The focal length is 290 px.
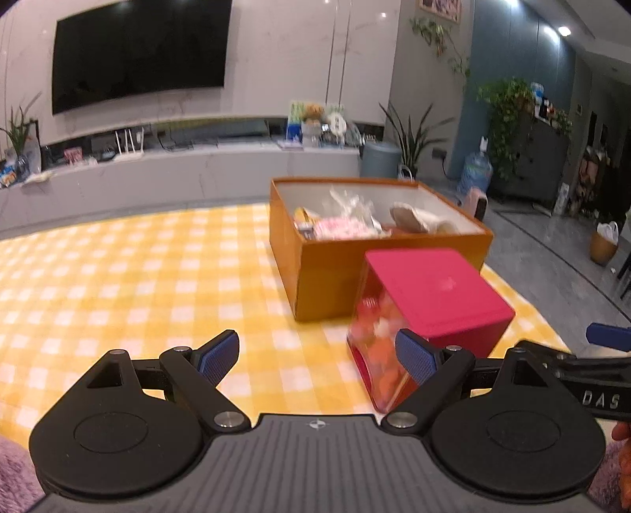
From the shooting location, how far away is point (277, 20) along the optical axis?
135.3cm

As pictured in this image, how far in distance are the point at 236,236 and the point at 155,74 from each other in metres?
1.501

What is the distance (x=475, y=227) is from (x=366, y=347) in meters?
0.267

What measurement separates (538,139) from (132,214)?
3.360m

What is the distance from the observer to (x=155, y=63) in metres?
1.217

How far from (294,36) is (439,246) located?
1807 mm

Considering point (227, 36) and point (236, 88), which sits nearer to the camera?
point (227, 36)

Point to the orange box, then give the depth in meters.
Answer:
(315, 276), 0.319 meters

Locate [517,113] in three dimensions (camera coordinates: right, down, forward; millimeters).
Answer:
(1778, -1322, 1869)

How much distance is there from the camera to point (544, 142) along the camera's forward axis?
2.054 meters

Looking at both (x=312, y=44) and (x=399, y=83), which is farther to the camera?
(x=399, y=83)

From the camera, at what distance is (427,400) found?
0.067 meters

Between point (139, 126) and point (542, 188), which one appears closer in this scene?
point (139, 126)

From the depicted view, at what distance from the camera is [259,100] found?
5.391 ft

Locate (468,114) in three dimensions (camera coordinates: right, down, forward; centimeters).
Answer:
(133.5, -129.5, 205.3)

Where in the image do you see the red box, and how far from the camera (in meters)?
(434, 292), 0.238 meters

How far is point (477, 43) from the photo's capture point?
1.668m

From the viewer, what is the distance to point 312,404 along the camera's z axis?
261 millimetres

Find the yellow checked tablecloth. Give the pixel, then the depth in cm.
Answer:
(118, 276), 38.2 cm

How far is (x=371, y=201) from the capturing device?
52.1 cm
